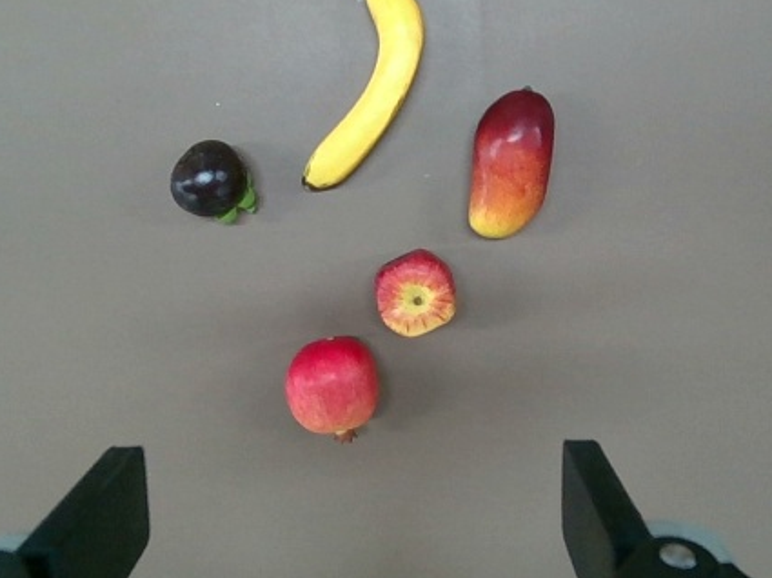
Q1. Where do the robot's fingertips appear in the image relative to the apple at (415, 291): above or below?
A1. below

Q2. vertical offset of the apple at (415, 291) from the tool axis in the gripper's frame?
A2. down: 0.049 metres

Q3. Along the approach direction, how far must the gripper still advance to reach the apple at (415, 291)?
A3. 0.387 metres

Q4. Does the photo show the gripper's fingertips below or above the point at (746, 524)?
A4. above

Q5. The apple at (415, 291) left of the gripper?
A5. nope

